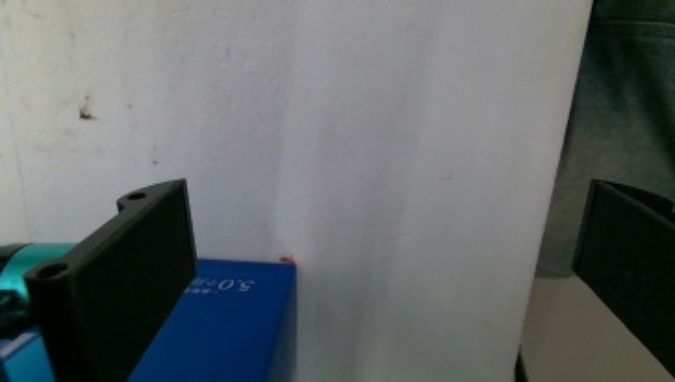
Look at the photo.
Query: Measure the straight-line distance from point (240, 0) to the blue box near (216, 334). Tell me briefly.
Result: Around 6.3 inches.
Query: From this vantage point, how far off is point (471, 128)? Tell me briefly.
Result: It's 8.5 inches away.
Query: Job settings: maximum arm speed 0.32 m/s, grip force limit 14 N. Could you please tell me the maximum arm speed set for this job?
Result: 0.32 m/s
Query: Straight-line distance, point (106, 13) to point (56, 154)? Tell me briefly.
Result: Just about 3.3 inches.
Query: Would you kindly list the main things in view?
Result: Black gripper jaws, a blue box, a shiny teal object, a white board and dark fabric
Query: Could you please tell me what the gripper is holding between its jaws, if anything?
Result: Nothing, the jaws are open
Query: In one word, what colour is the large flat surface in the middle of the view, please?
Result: White
